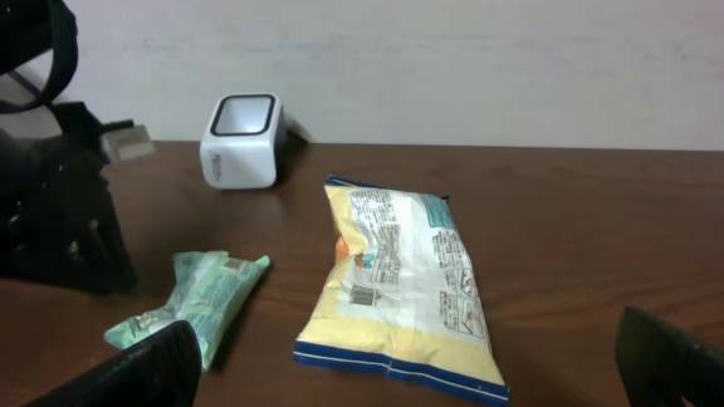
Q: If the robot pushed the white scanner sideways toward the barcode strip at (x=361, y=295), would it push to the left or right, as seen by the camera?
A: right
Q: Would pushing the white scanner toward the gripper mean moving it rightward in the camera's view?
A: yes
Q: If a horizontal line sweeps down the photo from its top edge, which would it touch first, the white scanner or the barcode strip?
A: the white scanner
